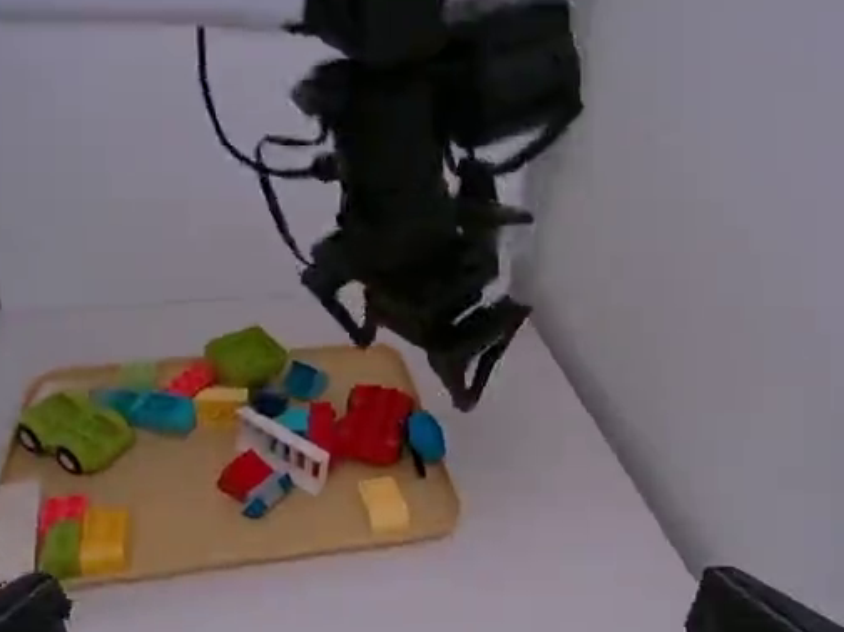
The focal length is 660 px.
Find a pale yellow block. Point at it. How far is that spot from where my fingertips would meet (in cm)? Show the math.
Where the fingertips would meet: pixel (382, 607), depth ≈ 9.5 cm
Pale yellow block: pixel (218, 402), depth ≈ 60.9 cm
Forward = object depth − fingertip depth = 60.9 − 9.5 = 51.4 cm
Right of the fingertips ≈ -14.9 cm
Down from the fingertips ≈ -0.3 cm
Distance = √(forward² + right² + down²) = √(51.4² + (-14.9)² + (-0.3)²) = 53.5 cm
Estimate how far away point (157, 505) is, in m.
0.54
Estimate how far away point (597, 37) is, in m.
0.65
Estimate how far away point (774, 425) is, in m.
0.46
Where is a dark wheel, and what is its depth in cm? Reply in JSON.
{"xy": [66, 458], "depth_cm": 56.2}
